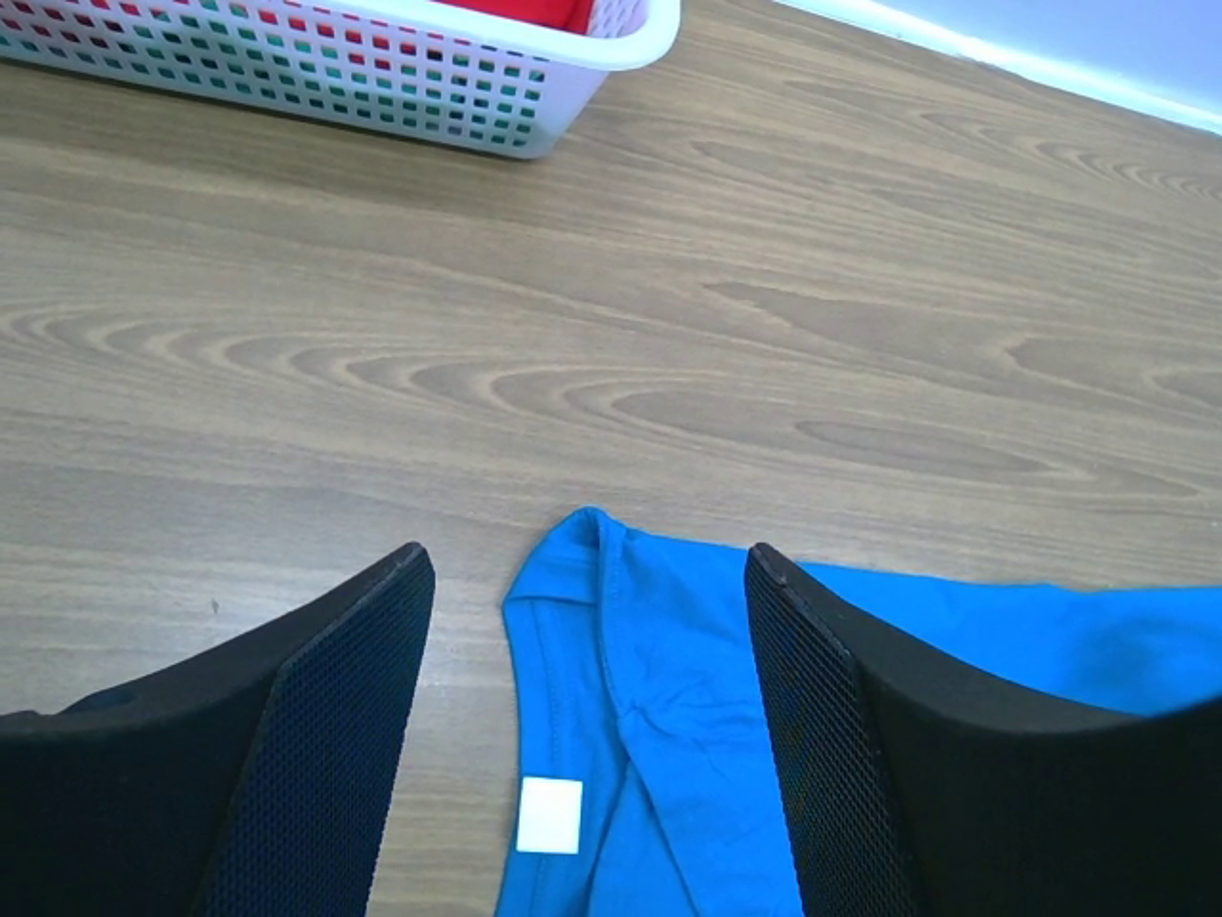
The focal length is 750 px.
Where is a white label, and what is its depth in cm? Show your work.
Location: (548, 810)
Endpoints: (520, 814), (579, 818)
Size in the image = sqrt((579 - 520)^2 + (818 - 814)^2) = 59 px
Real size ≈ 2.3 cm
Distance = focal length * real size / size in the image = 750 * 2.3 / 59 = 29.2 cm
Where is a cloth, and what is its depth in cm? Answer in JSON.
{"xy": [625, 619], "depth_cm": 31.5}
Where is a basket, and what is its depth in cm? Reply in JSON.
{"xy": [409, 67], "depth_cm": 30.7}
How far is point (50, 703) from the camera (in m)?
0.26
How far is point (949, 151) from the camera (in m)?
0.48
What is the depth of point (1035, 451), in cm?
41.4
